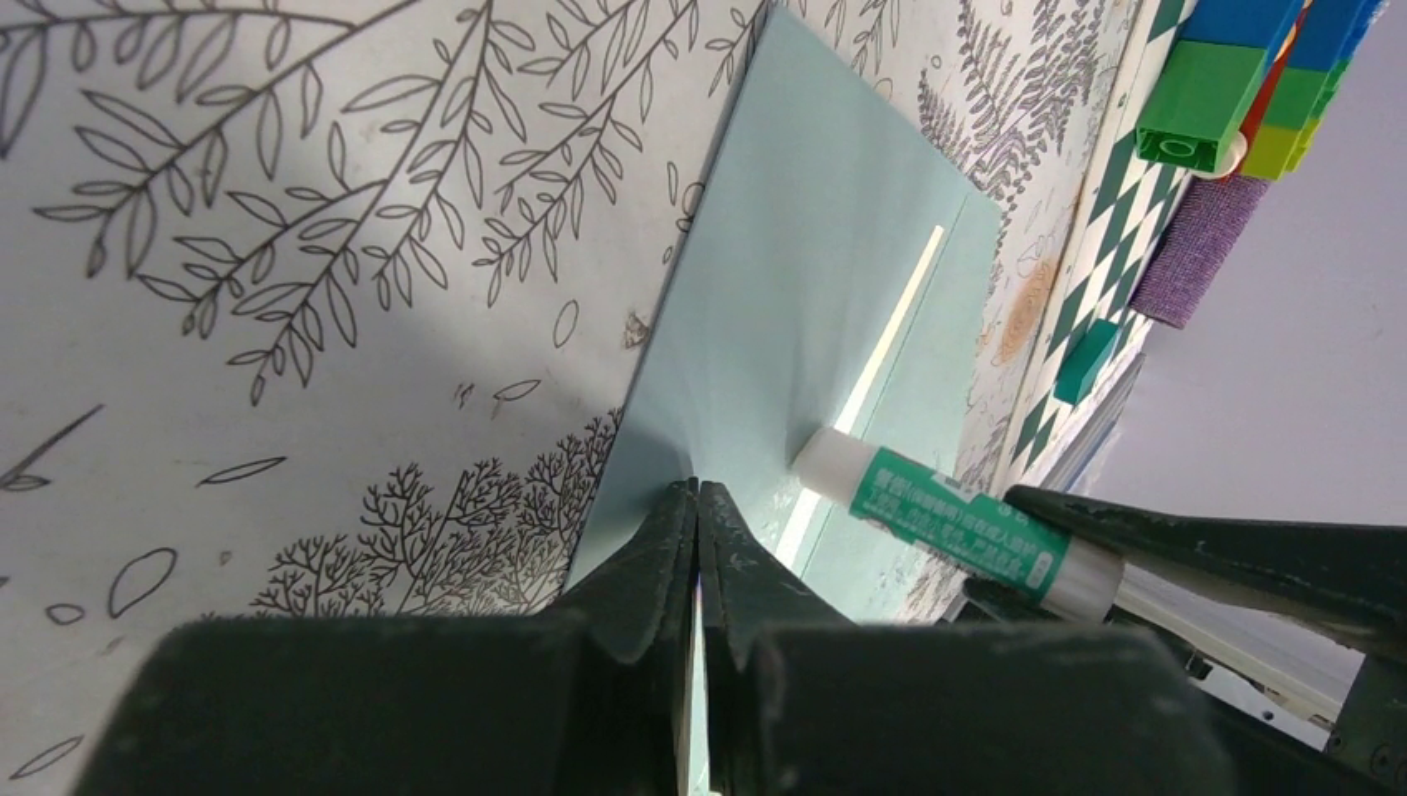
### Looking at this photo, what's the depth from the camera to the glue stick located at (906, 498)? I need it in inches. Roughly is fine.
I'd estimate 7 in.

